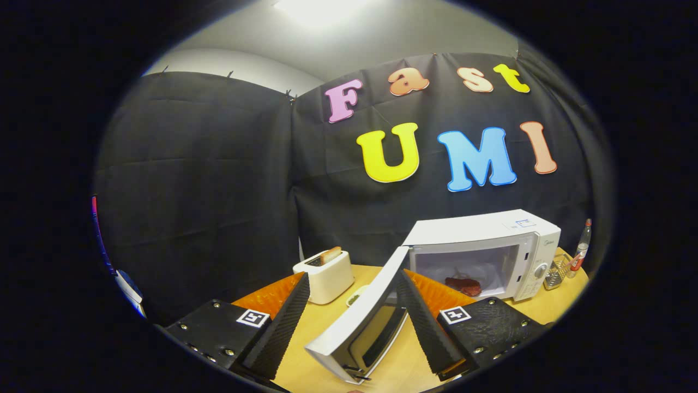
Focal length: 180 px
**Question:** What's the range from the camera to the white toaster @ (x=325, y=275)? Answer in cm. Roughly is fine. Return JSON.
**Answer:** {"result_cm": 50}

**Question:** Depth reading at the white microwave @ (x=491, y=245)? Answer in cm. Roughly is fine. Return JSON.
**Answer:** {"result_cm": 27}

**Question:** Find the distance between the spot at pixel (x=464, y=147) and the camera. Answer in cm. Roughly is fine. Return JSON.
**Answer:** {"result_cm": 63}

